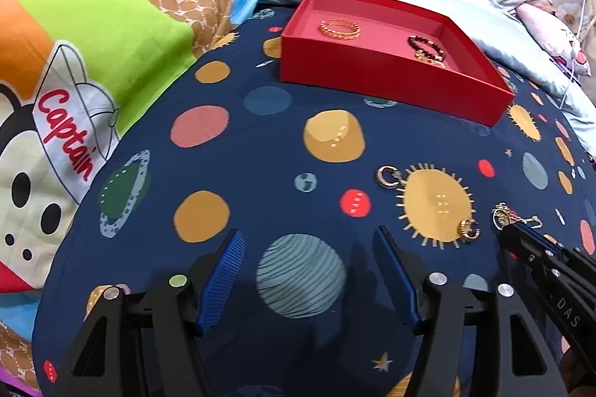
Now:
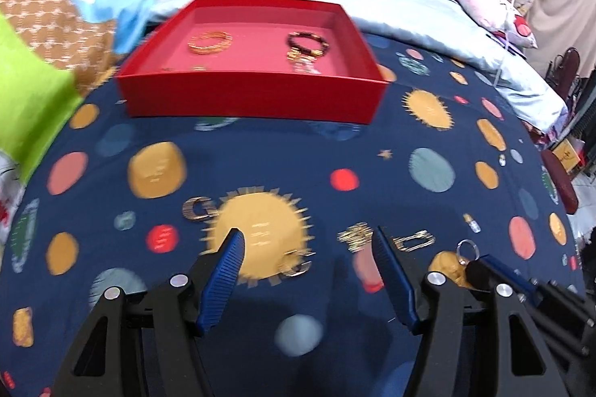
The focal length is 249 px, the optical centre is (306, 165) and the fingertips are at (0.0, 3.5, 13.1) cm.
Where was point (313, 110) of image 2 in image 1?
[454, 106]
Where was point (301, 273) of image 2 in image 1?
[474, 238]
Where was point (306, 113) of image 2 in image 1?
[449, 108]
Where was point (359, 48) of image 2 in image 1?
[478, 59]
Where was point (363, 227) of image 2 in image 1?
[504, 207]
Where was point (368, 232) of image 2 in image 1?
[506, 211]
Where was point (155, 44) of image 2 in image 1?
[299, 15]
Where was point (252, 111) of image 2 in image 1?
[405, 98]
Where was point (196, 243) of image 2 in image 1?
[393, 208]
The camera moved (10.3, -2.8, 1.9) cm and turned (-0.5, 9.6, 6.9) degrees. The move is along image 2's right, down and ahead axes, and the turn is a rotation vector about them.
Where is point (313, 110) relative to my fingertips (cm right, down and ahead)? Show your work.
Match in image 1: (454, 106)
Lens distortion: too large to triangulate
Estimated depth ≈ 21.2 cm
Right of the camera = (x − centre x) × depth / focal length = (313 − 306) × 21.2 / 249 = 0.6 cm
Down from the camera = (y − centre y) × depth / focal length = (110 − 165) × 21.2 / 249 = -4.7 cm
Offset = (right, down, depth) − fingertips = (0.6, -4.7, 21.2) − (0.0, 3.5, 13.1) = (0.6, -8.2, 8.1) cm
Between the fingers? no
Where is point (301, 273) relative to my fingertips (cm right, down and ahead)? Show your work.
Match in image 1: (474, 238)
Lens distortion: too large to triangulate
Estimated depth ≈ 14.4 cm
Right of the camera ≈ -0.4 cm
Down from the camera ≈ 6.7 cm
Offset = (right, down, depth) − fingertips = (-0.4, 6.7, 14.4) − (0.0, 3.5, 13.1) = (-0.4, 3.2, 1.3) cm
Between the fingers? no
